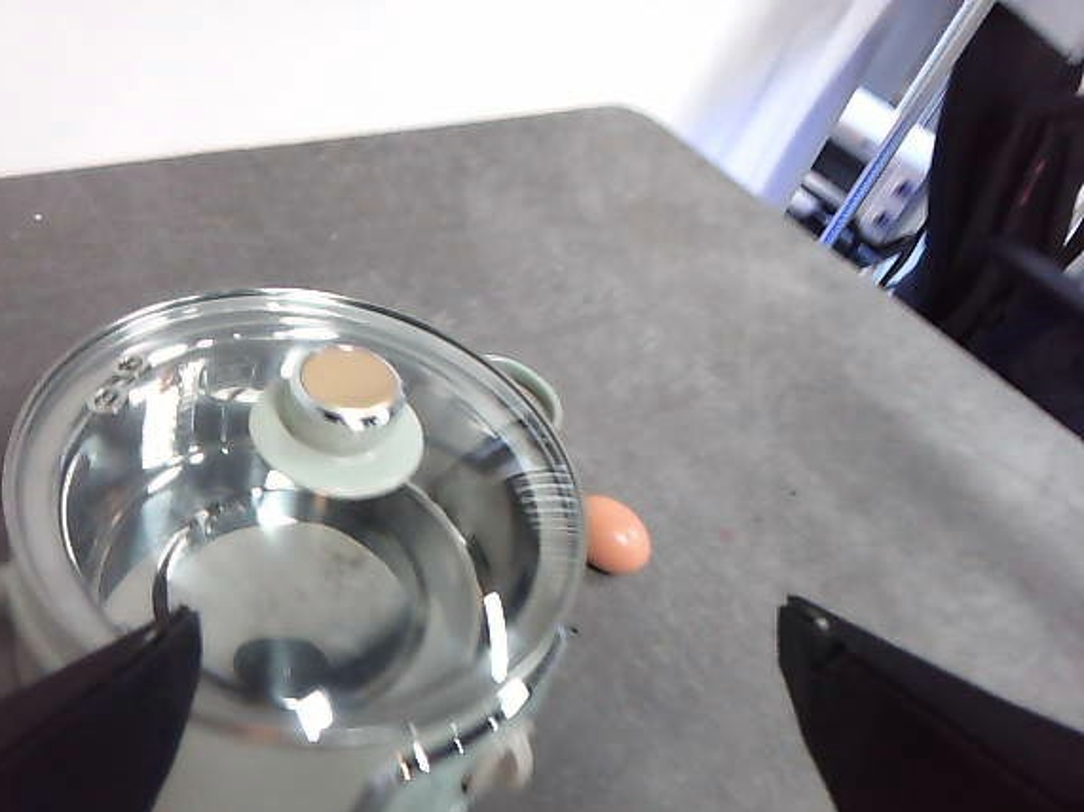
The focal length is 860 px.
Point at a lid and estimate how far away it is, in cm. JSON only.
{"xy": [297, 465], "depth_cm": 33.0}
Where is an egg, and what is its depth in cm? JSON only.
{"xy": [617, 535], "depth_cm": 54.3}
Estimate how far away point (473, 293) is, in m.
0.72
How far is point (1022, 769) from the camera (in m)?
0.08
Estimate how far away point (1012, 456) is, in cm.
78.6
